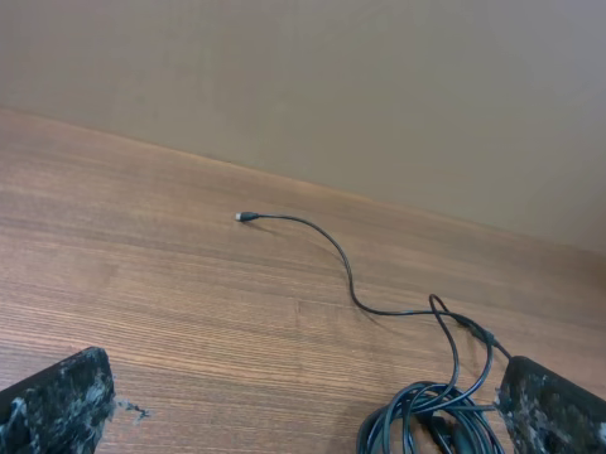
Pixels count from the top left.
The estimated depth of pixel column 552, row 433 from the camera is 7.6 cm.
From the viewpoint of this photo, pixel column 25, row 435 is 6.9 cm away.
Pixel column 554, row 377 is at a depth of 7.7 cm.
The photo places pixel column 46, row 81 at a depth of 54.2 cm.
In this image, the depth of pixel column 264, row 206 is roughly 52.9 cm.
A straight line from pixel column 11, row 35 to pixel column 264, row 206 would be 37.7 cm long.
